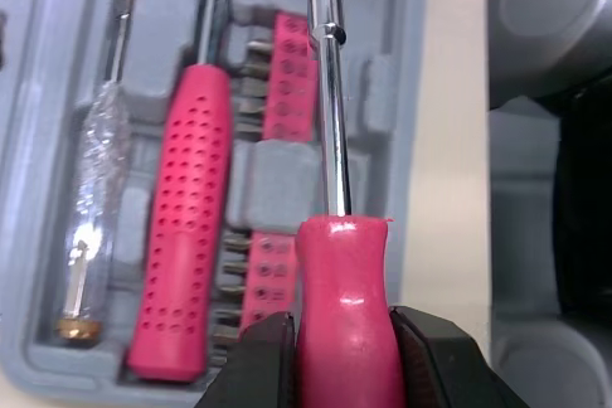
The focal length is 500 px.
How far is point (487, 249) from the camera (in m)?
0.189
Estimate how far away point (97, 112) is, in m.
0.158
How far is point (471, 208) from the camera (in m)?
0.188
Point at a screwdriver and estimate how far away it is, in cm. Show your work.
Pixel: (169, 345)
Edges: (157, 176), (226, 184)
Size in the image = sqrt((226 - 157)^2 + (184 - 176)^2) = 69 px
Real size ≈ 2.2 cm
Depth = focal length * real size / size in the image = 500 * 2.2 / 69 = 15.9 cm
